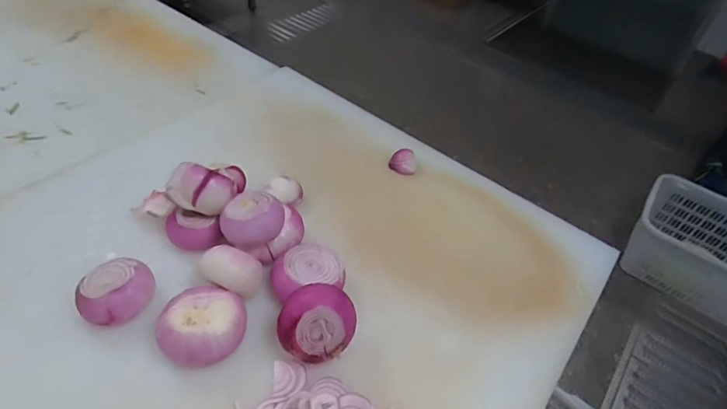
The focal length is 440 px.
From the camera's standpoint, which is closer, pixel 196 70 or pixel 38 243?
pixel 38 243

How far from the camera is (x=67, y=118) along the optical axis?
2.667 feet

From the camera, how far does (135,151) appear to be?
2.513ft

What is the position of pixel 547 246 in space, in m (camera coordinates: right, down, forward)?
(0.294, 0.066, 0.699)

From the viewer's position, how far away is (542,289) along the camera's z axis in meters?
0.648

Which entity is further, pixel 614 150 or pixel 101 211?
pixel 614 150

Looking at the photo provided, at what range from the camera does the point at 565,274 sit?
0.671m

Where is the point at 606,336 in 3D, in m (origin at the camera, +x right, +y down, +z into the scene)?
(0.811, 0.438, 1.460)

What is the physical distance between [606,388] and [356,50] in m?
1.688

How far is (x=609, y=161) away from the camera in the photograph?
1.568m

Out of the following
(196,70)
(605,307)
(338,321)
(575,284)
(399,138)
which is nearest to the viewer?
(338,321)

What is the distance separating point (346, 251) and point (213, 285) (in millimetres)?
210

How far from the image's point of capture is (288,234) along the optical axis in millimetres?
629

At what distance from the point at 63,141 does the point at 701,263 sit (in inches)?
72.19

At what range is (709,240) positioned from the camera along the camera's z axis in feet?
5.481

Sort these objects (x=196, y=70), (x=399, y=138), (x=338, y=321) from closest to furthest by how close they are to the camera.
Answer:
(x=338, y=321) → (x=399, y=138) → (x=196, y=70)

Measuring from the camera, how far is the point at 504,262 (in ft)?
2.193

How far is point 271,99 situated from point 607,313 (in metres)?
1.328

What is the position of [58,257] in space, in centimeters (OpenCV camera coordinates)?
(-42.7, 7.5, 61.5)

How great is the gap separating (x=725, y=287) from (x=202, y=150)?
167.0 centimetres

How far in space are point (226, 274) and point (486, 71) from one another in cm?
200.6

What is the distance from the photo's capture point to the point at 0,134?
0.775 m

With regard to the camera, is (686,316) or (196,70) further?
(686,316)
